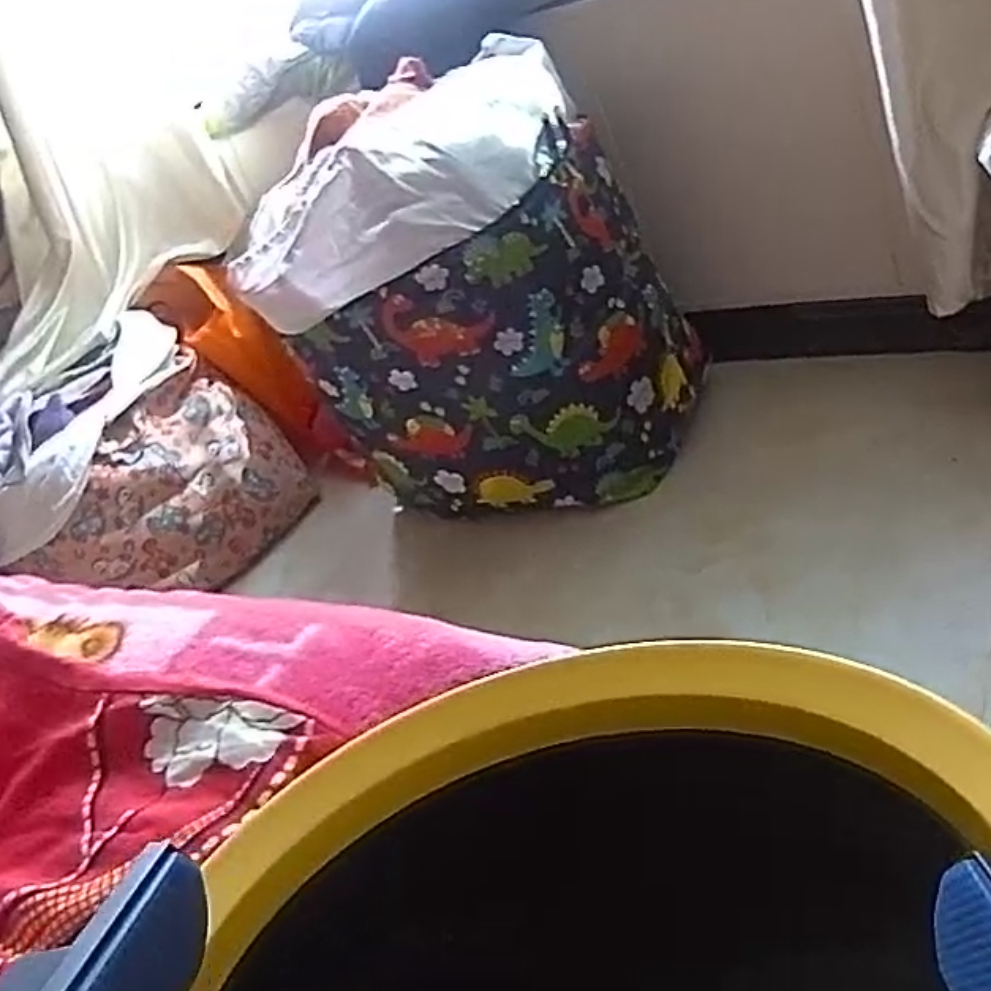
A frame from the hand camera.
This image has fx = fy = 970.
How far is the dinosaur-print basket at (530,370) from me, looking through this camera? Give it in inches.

Depth: 47.5 in.

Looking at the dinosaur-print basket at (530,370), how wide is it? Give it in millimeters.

Something like 497 mm.

